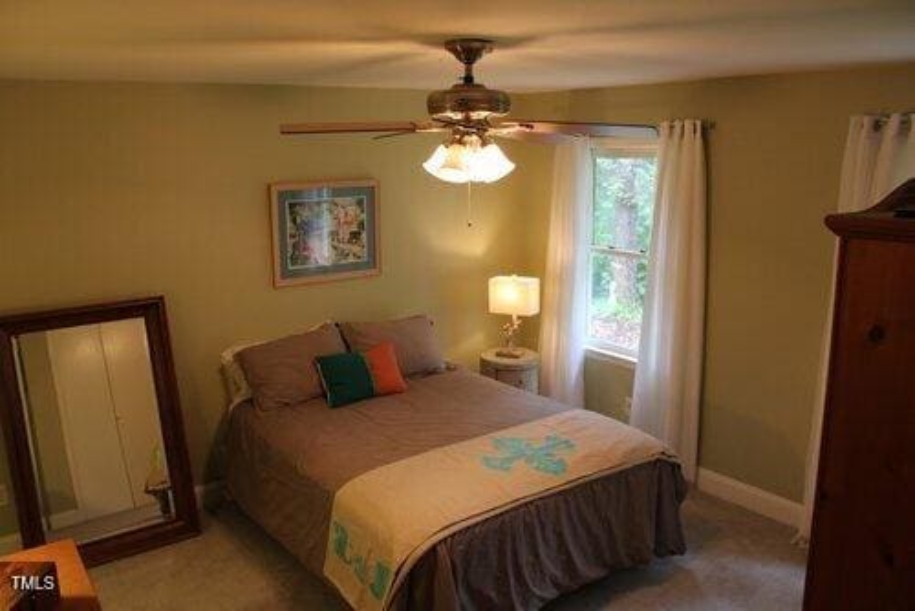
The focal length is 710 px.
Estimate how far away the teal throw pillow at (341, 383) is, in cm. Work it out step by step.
Endpoints: (338, 353), (353, 403)
True size ≈ 27.9 cm
Size in the image = √((353 - 338)² + (403 - 353)²) = 52 px
Depth = focal length × true size / size in the image = 710 × 27.9 / 52 = 380.9 cm
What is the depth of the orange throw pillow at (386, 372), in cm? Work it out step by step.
Endpoints: (376, 344), (392, 394)
True size ≈ 29.0 cm
Size in the image = √((392 - 376)² + (394 - 344)²) = 52 px
Depth = focal length × true size / size in the image = 710 × 29.0 / 52 = 396.0 cm
